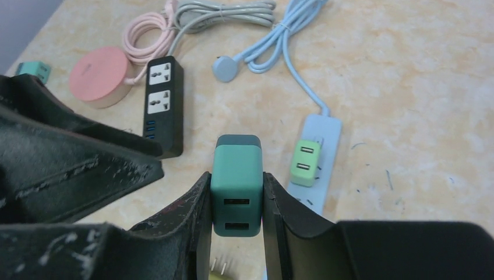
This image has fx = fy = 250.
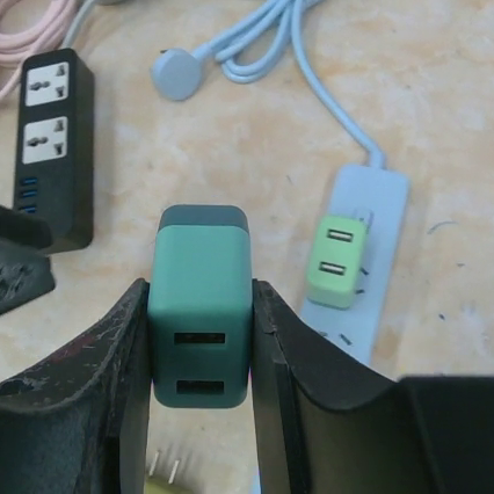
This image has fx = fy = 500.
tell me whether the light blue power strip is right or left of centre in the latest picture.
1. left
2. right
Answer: 2
